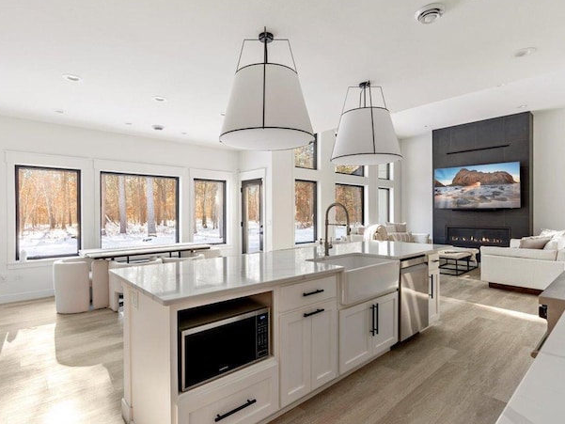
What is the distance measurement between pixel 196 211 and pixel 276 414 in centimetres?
506

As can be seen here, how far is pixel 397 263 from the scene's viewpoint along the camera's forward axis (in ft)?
9.35

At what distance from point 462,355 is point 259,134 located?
263cm

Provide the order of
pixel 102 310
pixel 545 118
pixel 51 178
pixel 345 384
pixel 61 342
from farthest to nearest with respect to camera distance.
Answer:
pixel 545 118 → pixel 51 178 → pixel 102 310 → pixel 61 342 → pixel 345 384

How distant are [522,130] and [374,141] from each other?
641cm

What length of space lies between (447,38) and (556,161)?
6.55 meters

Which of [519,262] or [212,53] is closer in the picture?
[212,53]

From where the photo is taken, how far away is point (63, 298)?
4.06m

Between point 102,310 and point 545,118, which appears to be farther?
point 545,118

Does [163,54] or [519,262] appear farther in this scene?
[519,262]

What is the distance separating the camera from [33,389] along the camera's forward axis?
91.7 inches

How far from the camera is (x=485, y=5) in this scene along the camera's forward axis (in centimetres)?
218

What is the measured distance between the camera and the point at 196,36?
2515 mm

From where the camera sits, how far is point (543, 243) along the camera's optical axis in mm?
5104

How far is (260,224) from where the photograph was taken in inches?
258

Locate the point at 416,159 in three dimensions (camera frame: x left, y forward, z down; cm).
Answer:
(-405, 964, -159)

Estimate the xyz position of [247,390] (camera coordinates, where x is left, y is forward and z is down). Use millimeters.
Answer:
(193, 1753, 988)

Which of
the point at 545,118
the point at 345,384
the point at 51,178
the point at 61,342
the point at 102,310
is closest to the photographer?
the point at 345,384

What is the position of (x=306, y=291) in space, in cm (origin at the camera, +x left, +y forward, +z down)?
(-16, 207, 52)

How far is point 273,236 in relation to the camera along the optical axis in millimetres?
6223

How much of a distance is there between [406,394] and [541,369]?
5.72ft

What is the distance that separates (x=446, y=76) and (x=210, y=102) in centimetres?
272

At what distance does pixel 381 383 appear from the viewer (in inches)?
95.0
